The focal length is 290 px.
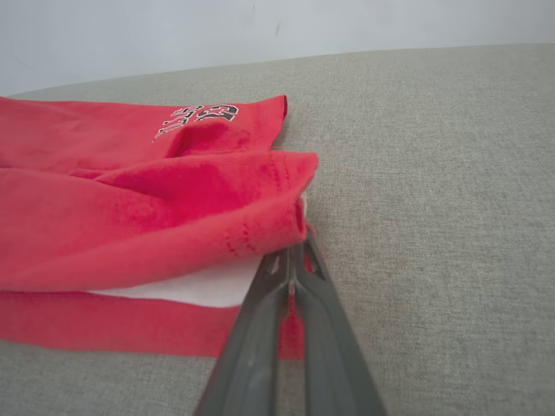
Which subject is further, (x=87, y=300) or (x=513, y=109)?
(x=513, y=109)

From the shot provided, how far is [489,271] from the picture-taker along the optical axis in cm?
11.4

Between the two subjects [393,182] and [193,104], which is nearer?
[393,182]

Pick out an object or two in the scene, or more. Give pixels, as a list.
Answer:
- cloth [275, 223]

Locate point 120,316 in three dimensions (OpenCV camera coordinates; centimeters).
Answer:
(-7.1, 5.0, 13.1)

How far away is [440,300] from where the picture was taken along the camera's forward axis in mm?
110

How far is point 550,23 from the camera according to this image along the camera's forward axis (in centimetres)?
38.6

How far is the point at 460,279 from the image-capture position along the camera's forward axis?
0.374ft

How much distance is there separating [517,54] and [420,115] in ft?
0.567

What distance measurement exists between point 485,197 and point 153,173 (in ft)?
0.552

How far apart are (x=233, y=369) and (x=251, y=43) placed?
0.563m

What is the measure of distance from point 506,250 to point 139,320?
0.170 meters

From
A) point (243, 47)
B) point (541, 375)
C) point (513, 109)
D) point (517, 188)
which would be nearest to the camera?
point (541, 375)

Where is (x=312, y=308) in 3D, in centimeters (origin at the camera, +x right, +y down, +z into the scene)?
(0.9, 2.6, 7.1)

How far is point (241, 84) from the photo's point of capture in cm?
30.0

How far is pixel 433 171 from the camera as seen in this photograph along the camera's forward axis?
158 mm

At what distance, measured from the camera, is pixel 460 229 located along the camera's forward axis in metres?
0.130

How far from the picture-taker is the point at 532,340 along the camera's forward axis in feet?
0.305
